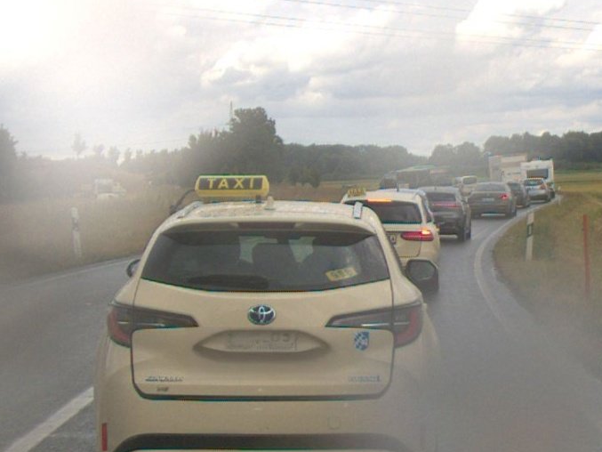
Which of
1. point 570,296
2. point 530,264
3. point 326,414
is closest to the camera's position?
point 326,414

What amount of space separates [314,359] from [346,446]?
0.40 metres

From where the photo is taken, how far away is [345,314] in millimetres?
6573

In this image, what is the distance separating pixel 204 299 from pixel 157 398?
473 millimetres

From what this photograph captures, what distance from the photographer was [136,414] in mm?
6563

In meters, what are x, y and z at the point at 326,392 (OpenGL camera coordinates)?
(0.12, -0.72, -6.50)

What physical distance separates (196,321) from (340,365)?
0.68m

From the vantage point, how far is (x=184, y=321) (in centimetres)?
653

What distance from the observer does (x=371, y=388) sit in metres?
6.50

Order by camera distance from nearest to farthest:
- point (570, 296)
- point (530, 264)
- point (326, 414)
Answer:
point (326, 414) → point (570, 296) → point (530, 264)

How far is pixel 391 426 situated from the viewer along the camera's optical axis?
21.3 feet

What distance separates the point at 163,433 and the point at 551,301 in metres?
12.3

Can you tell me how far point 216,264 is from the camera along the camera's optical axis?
24.5 feet

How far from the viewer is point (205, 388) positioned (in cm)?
654

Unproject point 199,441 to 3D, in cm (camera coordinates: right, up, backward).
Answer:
(-45, -93, -652)

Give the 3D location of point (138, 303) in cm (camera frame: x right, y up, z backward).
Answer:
(-75, -34, -667)

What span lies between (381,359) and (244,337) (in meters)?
0.63

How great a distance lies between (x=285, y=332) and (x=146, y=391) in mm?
677

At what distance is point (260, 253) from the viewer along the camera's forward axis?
7.13 metres

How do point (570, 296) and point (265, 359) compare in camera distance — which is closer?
point (265, 359)

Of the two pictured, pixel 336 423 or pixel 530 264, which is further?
pixel 530 264

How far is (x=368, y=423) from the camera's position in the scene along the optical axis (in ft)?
21.3
